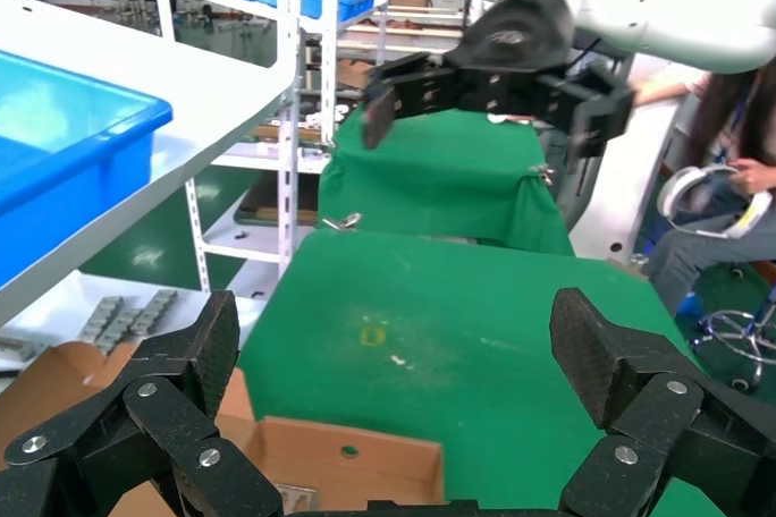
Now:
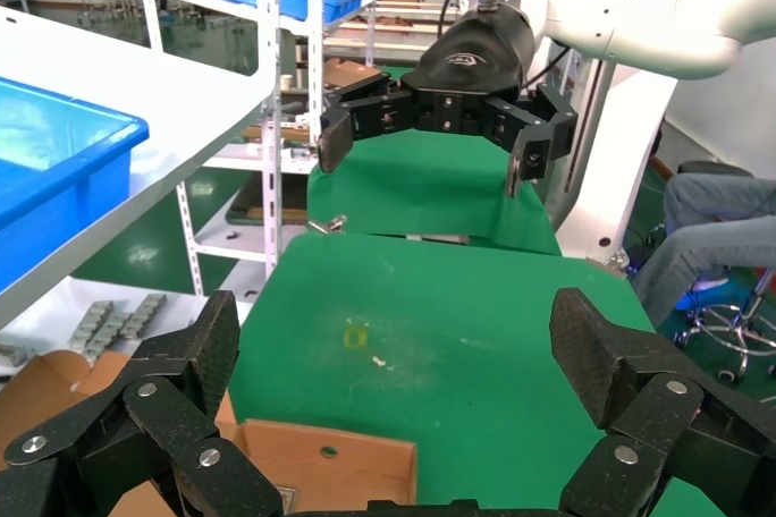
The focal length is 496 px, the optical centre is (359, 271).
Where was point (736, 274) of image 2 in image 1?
[748, 282]
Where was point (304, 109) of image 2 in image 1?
[315, 109]
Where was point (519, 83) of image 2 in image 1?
[565, 62]
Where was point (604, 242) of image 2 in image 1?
[615, 247]
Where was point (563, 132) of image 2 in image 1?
[622, 108]
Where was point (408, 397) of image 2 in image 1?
[430, 397]
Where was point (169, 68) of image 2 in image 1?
[185, 57]
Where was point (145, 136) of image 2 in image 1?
[169, 118]
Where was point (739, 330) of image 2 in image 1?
[752, 338]
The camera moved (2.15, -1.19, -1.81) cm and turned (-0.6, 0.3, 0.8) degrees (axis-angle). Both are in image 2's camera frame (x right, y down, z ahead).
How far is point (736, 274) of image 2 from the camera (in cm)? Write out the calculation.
Same point in image 1: (748, 282)
Lens distortion: small
Corrected for the turn = (748, 282) rotated by (0.6, -0.3, -0.8) degrees = (744, 271)
Parallax in x = 744 - 736 = 8 px, too small to triangulate
Depth by eye ≈ 241.3 cm
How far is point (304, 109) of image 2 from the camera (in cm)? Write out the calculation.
Same point in image 1: (315, 109)
Lens distortion: small
Corrected for the turn = (315, 109) rotated by (0.6, -0.3, -0.8) degrees = (310, 104)
Parallax in x = 310 - 304 = 6 px, too small to triangulate
Depth by eye ≈ 173.8 cm
